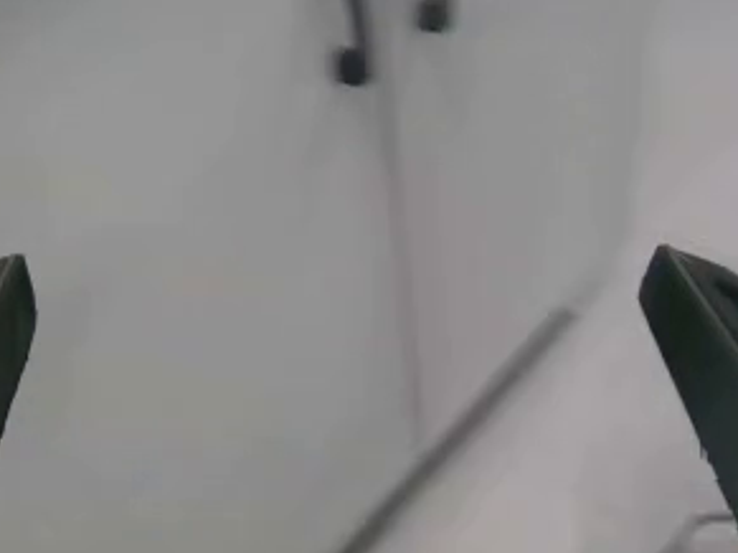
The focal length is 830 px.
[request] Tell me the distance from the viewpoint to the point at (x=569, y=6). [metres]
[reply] 0.730 metres
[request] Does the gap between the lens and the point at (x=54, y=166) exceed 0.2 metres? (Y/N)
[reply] Y
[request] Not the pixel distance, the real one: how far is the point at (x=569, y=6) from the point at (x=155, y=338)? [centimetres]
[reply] 46.3 centimetres
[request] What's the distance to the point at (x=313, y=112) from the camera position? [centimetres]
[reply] 52.2 centimetres
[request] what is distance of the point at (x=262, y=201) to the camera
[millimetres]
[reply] 517 millimetres
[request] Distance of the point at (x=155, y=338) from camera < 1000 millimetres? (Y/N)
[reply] Y
